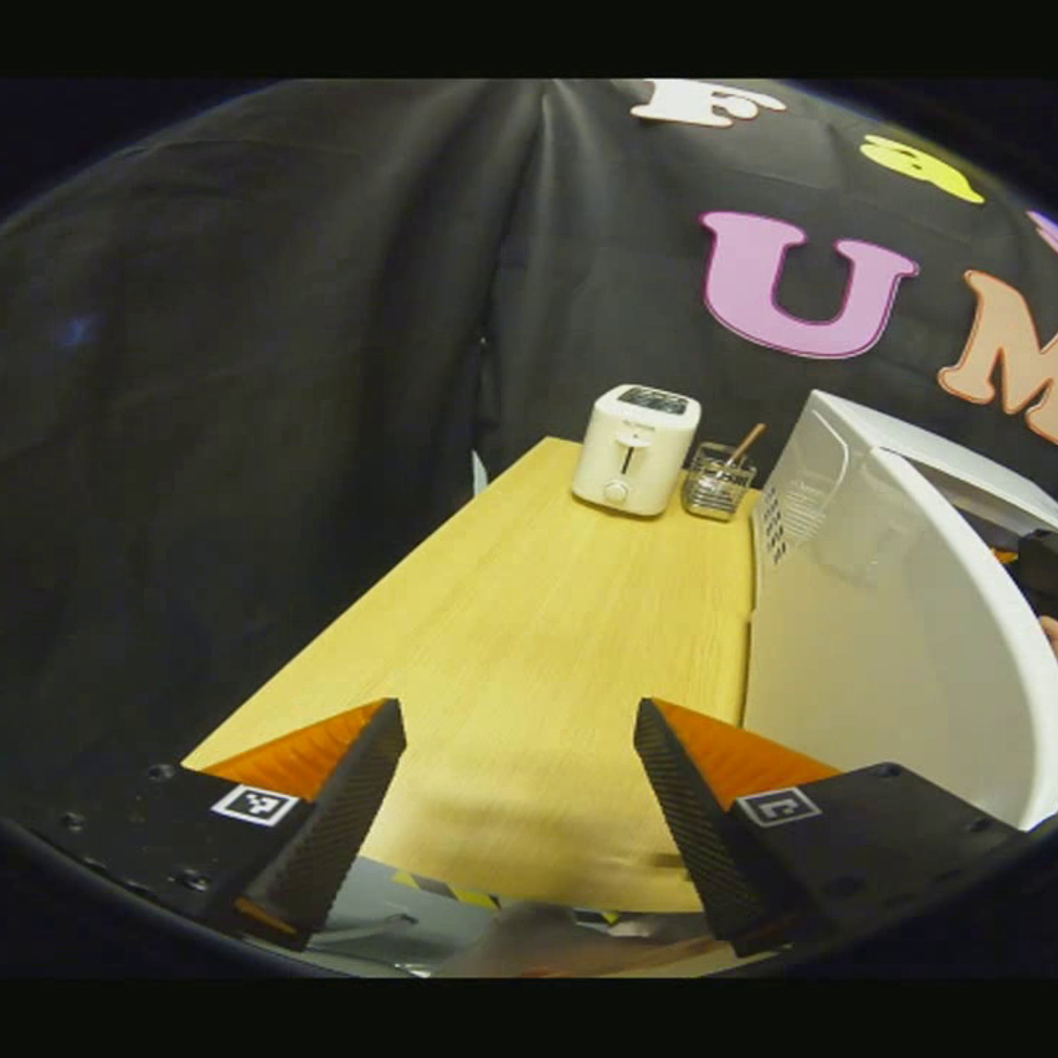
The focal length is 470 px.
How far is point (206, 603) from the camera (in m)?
0.423
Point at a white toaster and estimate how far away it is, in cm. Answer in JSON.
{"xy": [635, 448], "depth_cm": 51.1}
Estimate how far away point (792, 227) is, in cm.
44.6
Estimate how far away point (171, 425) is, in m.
0.315
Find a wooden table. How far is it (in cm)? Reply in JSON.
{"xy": [525, 647], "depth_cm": 36.8}
